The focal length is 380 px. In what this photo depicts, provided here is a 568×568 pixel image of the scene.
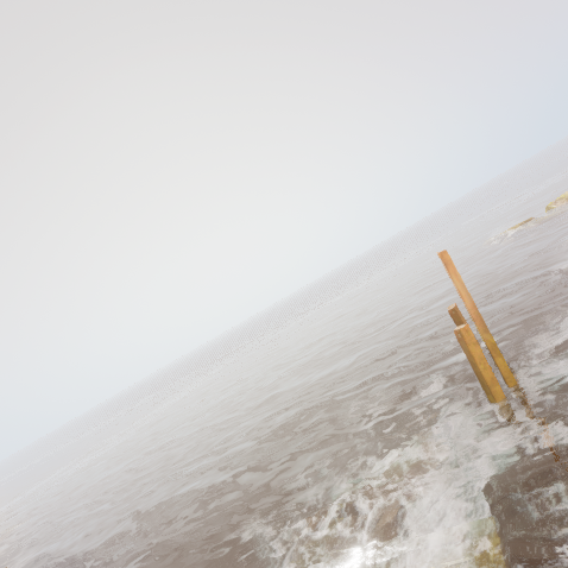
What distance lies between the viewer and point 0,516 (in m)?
59.0

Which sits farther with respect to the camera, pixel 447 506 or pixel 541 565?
pixel 447 506

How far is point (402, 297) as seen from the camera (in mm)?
46099

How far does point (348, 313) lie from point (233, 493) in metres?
42.3

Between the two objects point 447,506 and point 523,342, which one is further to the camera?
point 523,342

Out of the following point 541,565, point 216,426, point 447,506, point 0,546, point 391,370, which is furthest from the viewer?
point 0,546

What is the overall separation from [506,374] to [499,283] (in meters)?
18.6

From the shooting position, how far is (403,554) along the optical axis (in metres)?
8.94

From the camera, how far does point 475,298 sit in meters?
28.1

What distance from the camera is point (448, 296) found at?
1322 inches

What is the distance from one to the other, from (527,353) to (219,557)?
1502cm

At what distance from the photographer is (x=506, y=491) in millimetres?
9920

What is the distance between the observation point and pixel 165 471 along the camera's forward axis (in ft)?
102

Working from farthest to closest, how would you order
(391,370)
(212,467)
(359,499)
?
(212,467)
(391,370)
(359,499)

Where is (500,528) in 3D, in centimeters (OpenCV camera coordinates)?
(483, 542, 833)

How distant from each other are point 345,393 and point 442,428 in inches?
435

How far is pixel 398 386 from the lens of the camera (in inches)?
812

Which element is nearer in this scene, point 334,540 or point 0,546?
point 334,540

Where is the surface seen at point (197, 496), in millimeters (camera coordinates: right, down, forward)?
(-4812, 12056, 22082)

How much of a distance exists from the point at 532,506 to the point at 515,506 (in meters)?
0.42

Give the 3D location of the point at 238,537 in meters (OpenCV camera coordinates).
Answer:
(-1.76, 10.09, 15.41)

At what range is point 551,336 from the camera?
53.2 ft

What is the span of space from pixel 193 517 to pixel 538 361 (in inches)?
702
